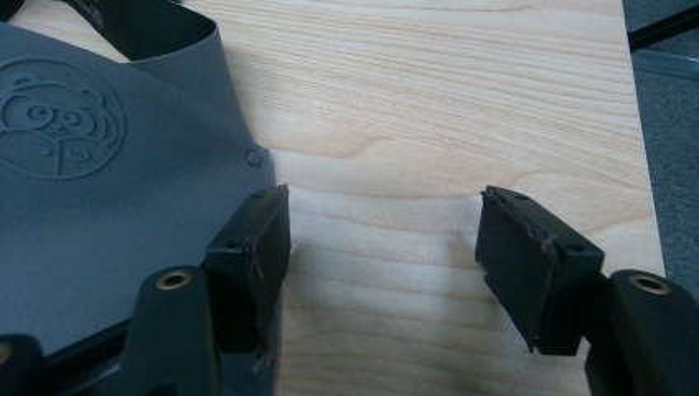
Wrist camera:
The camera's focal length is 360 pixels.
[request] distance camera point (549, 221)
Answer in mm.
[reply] 74mm.
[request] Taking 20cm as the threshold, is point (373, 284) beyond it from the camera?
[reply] Nope
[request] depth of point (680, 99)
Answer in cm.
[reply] The camera is 105.1cm from point (680, 99).
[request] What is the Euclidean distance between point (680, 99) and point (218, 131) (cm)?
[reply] Roughly 140.8cm in a straight line.
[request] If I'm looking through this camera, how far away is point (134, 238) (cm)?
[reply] 10.3cm or so.
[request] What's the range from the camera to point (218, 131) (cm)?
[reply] I'd say 11.6cm.
